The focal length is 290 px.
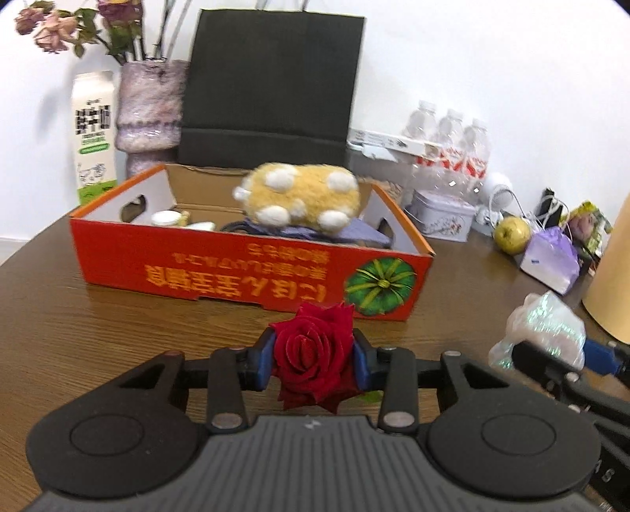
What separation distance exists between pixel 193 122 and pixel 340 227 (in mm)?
299

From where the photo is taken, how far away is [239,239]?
0.21 meters

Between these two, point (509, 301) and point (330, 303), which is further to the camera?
point (509, 301)

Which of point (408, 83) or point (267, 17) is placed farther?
point (408, 83)

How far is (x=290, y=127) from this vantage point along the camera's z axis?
39.0 cm

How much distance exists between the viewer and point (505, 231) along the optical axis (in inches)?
17.25

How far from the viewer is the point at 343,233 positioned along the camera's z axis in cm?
28.1

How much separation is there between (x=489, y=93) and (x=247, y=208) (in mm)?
571

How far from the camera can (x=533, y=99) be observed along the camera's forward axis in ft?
1.49

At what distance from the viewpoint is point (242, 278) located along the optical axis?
0.23 metres

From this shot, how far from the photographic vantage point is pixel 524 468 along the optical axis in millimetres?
35

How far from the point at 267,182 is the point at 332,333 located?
0.14m

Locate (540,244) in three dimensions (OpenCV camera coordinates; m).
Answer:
(0.364, -0.029, 0.366)

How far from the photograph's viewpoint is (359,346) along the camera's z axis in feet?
0.38

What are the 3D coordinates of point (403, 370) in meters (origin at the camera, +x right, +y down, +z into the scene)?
(0.028, 0.034, 0.084)

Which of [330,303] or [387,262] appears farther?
[330,303]

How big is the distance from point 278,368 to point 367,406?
0.08 meters
